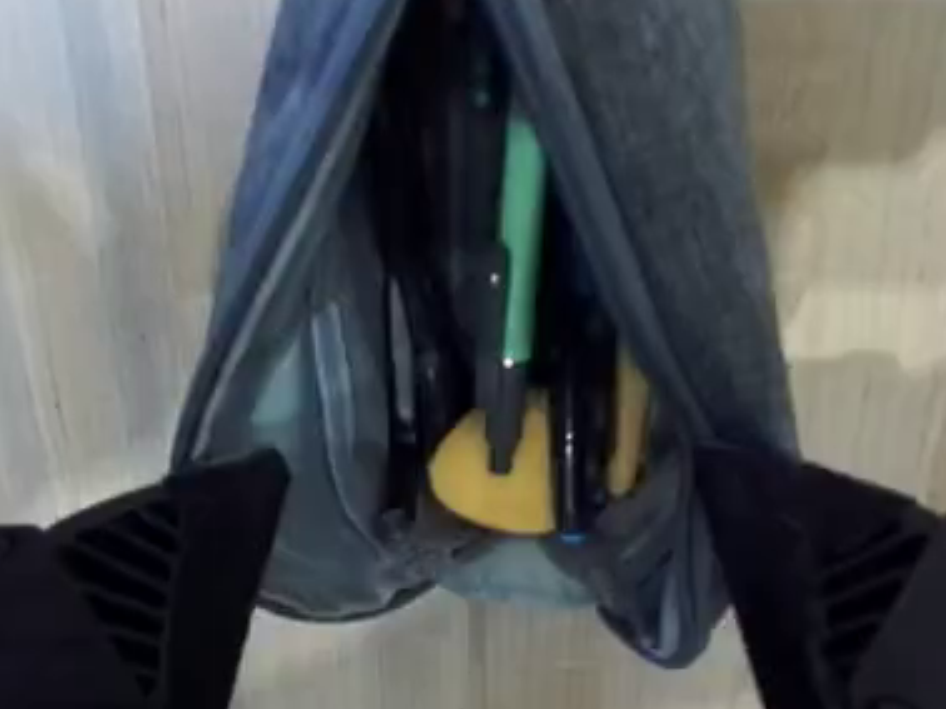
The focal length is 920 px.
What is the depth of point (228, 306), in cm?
19.9
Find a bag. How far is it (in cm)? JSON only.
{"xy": [611, 38], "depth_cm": 17.9}
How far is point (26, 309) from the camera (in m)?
0.286
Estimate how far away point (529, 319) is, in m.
0.222
